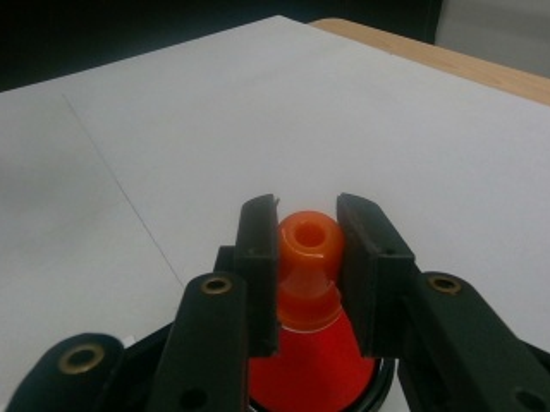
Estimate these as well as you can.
Q: Give me the depth of the spot at (471, 275). Answer in a sentence.
A: The estimated depth of the spot at (471, 275) from the camera is 7.0in.
Q: Between the spot at (334, 45) and the spot at (396, 203), what's the distance? Answer in a sentence.
A: From the spot at (334, 45) to the spot at (396, 203) it is 10.2in.
Q: So how far away from us is the spot at (172, 265) in this picture? Answer in a sentence.
A: The spot at (172, 265) appears at a camera distance of 7.6in.
Q: closer one? the spot at (528, 302) / the spot at (250, 35)
Answer in a sentence.
A: In the comparison between the spot at (528, 302) and the spot at (250, 35), the closer to the camera is the spot at (528, 302).
Q: Depth estimate for the spot at (396, 203), please. Answer in a sentence.
A: The spot at (396, 203) is at a depth of 8.5in.
Q: Roughly how far is the spot at (471, 275) from the spot at (250, 35) in the actual scene? Answer in a sentence.
A: The distance separating the spot at (471, 275) and the spot at (250, 35) is roughly 15.0in.
Q: Give the 3D distance separating the spot at (528, 302) and the spot at (289, 35). Answer in a sentence.
A: Between the spot at (528, 302) and the spot at (289, 35), the distance is 15.0in.
Q: Report the depth value at the spot at (289, 35). Answer in a sentence.
A: In camera coordinates, the spot at (289, 35) has a depth of 17.3in.
